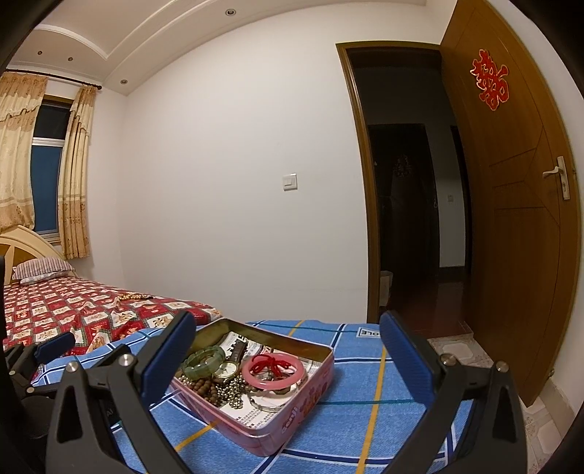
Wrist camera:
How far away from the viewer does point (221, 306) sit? Looking through the camera, point (221, 306) is about 1.59 meters away.
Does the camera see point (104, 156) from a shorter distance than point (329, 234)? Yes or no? No.
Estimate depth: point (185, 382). Judging by eye, point (185, 382) is 0.23 meters from the camera.
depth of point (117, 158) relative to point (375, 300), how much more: Behind point (375, 300), at a greater camera distance, sits point (117, 158), by 0.57 meters.
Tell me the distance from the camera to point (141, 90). The range from the camera to point (141, 90) is 1.66 meters.
